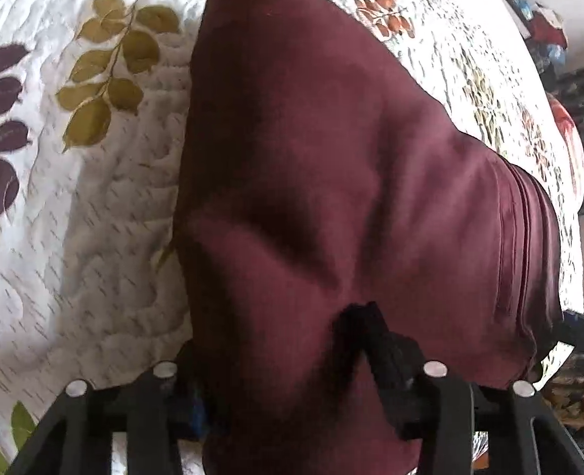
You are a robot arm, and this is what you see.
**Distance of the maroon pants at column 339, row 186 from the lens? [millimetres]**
108 millimetres

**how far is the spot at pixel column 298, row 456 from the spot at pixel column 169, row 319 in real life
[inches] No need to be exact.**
3 inches

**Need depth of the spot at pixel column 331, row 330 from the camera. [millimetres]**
101 millimetres

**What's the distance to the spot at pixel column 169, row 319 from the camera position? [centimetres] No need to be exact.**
12 centimetres

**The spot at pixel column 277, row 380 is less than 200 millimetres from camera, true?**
yes

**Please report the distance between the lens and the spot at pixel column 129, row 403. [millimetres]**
63 millimetres

